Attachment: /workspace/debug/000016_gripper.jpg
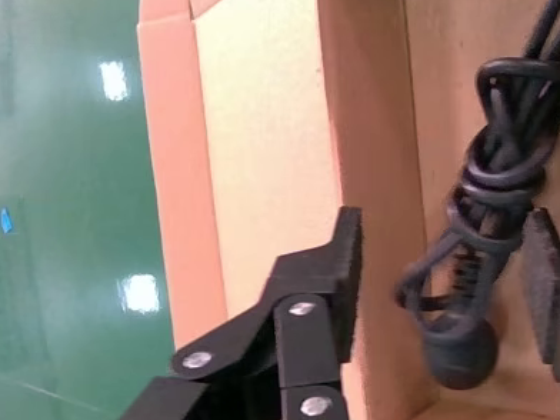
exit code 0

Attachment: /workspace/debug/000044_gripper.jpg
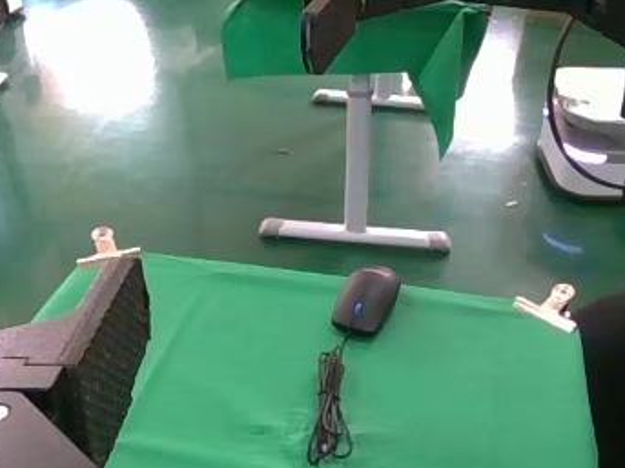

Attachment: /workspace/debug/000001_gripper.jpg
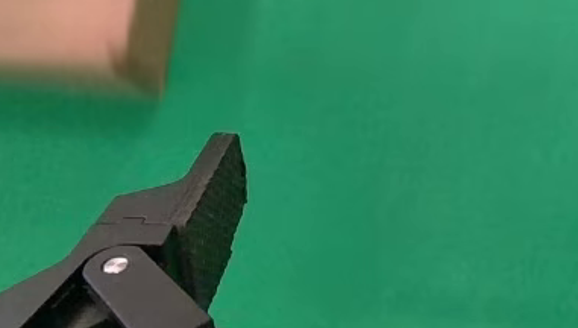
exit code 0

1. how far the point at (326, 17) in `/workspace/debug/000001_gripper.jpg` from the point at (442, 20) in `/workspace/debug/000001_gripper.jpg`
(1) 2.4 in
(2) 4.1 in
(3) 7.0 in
(1) 2.4 in
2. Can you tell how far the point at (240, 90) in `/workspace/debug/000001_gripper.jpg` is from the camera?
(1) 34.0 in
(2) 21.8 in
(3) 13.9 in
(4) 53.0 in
(3) 13.9 in
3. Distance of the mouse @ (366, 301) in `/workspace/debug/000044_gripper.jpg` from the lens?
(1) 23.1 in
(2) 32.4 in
(2) 32.4 in
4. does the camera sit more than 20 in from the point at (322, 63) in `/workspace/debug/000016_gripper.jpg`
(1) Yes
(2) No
(2) No
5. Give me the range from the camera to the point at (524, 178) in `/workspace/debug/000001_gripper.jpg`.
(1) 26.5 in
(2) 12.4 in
(2) 12.4 in
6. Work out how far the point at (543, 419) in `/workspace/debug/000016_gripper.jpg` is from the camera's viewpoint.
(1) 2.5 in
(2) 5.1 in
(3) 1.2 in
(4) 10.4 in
(4) 10.4 in
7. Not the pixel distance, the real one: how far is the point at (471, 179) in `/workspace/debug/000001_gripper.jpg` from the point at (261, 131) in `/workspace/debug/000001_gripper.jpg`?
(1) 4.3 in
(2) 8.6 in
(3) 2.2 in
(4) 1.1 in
(1) 4.3 in
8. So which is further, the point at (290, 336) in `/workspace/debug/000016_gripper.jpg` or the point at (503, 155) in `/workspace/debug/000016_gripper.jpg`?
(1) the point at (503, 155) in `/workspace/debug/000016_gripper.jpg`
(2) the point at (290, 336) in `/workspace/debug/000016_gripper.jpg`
(1) the point at (503, 155) in `/workspace/debug/000016_gripper.jpg`
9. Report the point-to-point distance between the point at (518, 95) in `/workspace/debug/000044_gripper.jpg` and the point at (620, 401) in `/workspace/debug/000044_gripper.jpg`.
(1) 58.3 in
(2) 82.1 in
(2) 82.1 in
